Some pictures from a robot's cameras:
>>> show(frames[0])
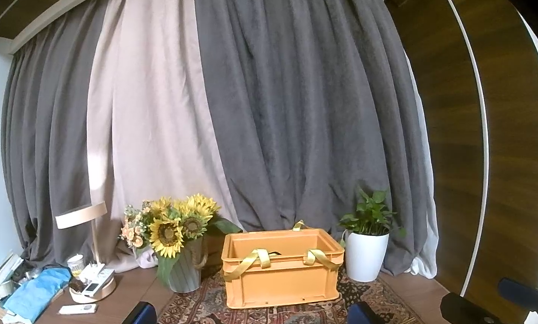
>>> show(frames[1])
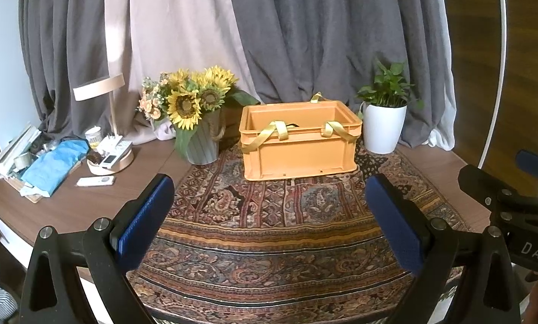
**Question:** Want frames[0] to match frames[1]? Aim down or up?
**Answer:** down

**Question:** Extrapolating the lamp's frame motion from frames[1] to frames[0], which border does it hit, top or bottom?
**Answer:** bottom

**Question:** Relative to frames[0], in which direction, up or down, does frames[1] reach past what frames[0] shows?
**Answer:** down

